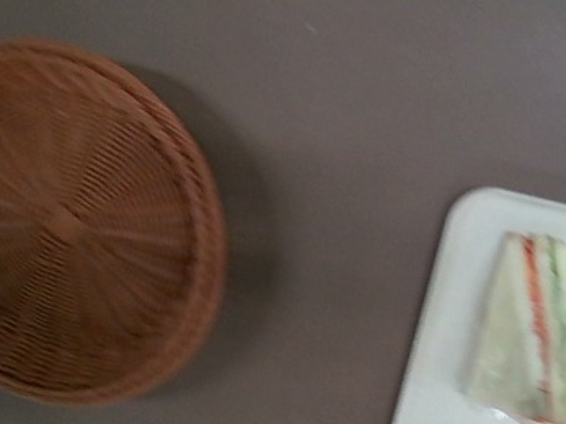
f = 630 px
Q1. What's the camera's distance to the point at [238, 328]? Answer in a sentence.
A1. From the look of it, the point at [238, 328] is 55.4cm from the camera.

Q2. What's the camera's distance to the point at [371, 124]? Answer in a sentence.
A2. The photo places the point at [371, 124] at a depth of 49.7cm.

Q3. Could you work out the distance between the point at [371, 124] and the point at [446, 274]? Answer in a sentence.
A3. The point at [371, 124] and the point at [446, 274] are 13.4cm apart.

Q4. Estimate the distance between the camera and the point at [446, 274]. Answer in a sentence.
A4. The point at [446, 274] sits 50.3cm from the camera.

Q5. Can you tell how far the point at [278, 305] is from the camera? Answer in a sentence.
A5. The range from the camera to the point at [278, 305] is 54.2cm.

